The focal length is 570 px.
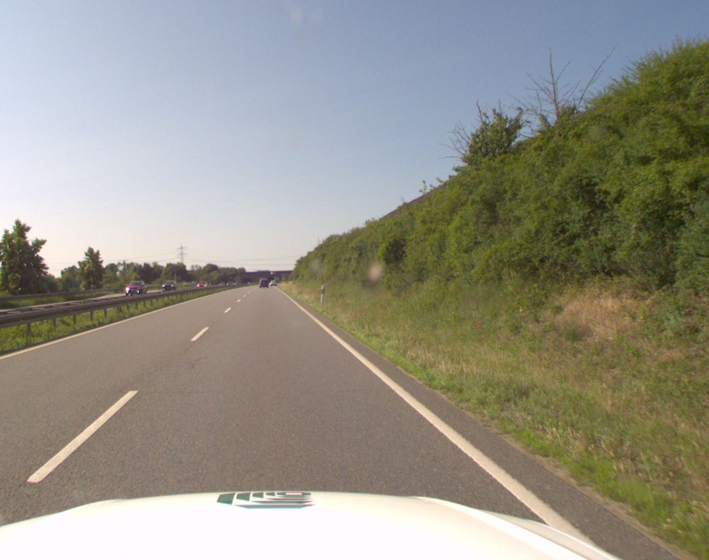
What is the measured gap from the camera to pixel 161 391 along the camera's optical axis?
7382 mm

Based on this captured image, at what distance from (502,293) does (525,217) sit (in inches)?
99.5

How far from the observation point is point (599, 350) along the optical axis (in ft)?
33.9

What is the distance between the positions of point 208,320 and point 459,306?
8.57 meters

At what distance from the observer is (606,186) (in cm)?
1259

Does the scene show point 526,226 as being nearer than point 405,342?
No

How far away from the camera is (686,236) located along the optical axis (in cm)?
1007

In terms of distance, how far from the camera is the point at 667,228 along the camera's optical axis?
430 inches

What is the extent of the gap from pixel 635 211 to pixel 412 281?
600 inches

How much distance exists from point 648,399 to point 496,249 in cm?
873

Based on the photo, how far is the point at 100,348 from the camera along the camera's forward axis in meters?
12.2

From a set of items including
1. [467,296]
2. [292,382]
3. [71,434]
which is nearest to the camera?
[71,434]

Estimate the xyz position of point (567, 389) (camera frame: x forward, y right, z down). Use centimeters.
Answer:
(734, 241, 128)

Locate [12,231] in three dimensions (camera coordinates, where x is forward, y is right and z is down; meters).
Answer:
(48.60, -31.89, -4.41)

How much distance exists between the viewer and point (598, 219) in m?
13.3

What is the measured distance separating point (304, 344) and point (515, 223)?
27.0 feet

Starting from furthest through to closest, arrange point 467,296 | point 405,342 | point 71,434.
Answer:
1. point 467,296
2. point 405,342
3. point 71,434

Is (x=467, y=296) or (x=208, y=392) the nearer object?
(x=208, y=392)

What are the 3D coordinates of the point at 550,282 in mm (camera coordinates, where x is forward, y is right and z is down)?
(14283, 4344, 67)

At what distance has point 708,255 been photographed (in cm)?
965

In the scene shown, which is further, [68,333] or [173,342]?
[68,333]

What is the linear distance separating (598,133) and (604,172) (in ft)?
9.28

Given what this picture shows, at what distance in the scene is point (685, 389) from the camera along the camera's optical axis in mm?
7626
